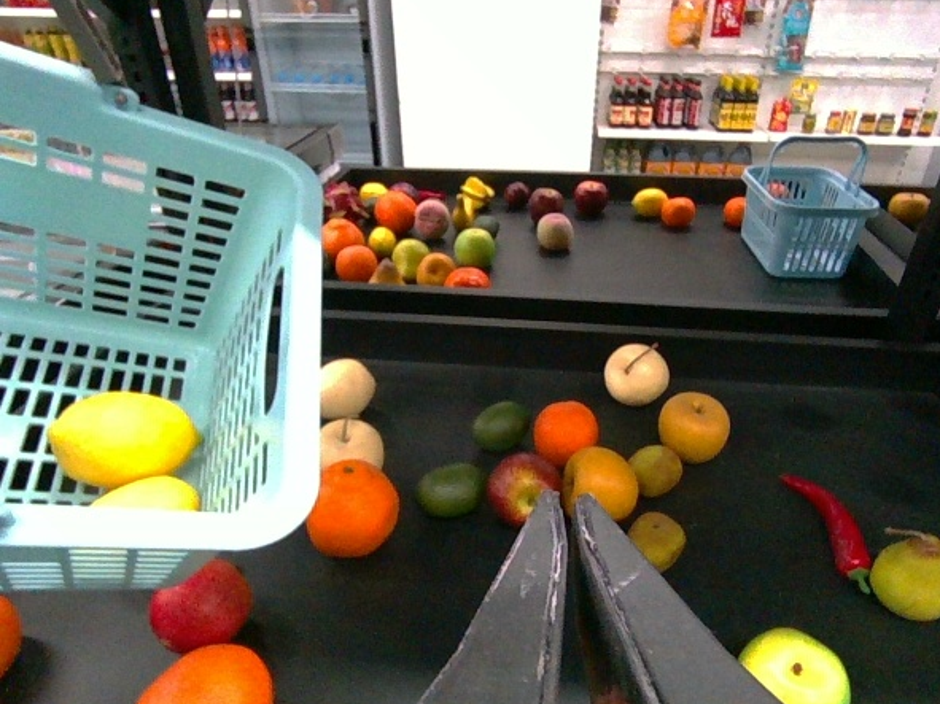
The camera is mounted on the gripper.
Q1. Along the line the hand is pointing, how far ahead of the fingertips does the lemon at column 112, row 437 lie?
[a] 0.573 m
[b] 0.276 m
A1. b

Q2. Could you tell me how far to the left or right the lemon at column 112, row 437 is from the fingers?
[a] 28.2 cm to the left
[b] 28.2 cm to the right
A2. a

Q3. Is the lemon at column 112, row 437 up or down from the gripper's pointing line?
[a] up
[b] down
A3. b

